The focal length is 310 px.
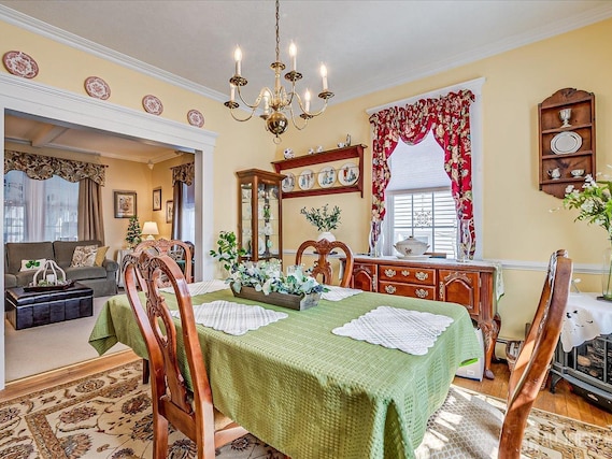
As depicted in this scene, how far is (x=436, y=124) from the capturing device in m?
3.18

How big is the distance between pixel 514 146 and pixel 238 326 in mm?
2862

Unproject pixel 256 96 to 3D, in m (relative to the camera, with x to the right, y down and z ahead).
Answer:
(-0.63, -1.69, 3.96)

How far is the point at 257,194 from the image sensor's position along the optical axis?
13.4ft

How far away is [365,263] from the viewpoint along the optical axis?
10.2 feet

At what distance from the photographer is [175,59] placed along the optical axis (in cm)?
303

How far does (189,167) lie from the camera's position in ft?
19.4

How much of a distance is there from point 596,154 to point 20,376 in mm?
4886

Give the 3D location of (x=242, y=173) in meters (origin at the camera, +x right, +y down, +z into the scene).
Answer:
(-0.83, -0.73, 4.05)

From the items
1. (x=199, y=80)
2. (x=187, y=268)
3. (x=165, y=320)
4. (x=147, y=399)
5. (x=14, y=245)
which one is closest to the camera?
(x=165, y=320)

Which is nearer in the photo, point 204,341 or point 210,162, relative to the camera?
point 204,341

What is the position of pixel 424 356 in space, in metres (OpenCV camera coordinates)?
(0.38, 0.41, 1.02)

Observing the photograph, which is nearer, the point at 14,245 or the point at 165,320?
the point at 165,320

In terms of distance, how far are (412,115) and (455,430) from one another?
2952mm

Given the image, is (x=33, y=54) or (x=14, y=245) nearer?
(x=33, y=54)

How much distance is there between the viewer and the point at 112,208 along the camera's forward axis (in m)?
6.45

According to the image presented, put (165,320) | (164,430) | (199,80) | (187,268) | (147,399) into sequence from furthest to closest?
(199,80), (187,268), (147,399), (164,430), (165,320)

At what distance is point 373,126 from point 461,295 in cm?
203

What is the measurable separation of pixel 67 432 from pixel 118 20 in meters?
2.93

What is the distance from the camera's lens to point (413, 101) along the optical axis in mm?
3346

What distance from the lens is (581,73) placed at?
2588 mm

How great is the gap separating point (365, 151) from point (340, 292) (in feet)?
7.43

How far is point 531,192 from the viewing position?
277cm
